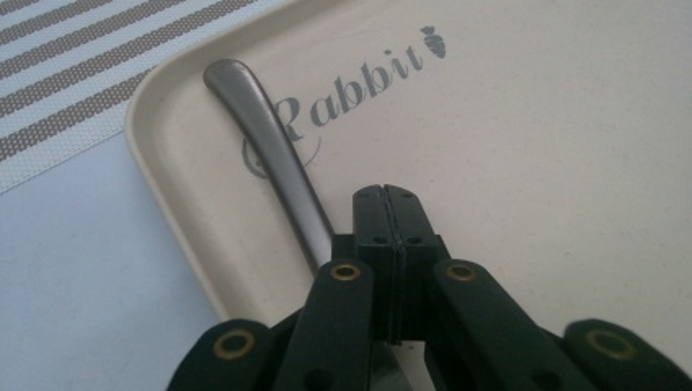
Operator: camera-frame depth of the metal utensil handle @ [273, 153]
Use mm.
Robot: around 122 mm
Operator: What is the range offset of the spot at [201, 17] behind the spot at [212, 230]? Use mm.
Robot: around 54 mm
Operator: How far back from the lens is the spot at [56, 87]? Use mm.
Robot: around 149 mm
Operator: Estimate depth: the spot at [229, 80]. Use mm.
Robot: around 138 mm
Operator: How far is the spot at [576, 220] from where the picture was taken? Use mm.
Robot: around 113 mm
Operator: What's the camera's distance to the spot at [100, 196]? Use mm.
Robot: around 125 mm
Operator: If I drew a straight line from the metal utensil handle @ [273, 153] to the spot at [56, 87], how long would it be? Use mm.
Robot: around 106 mm
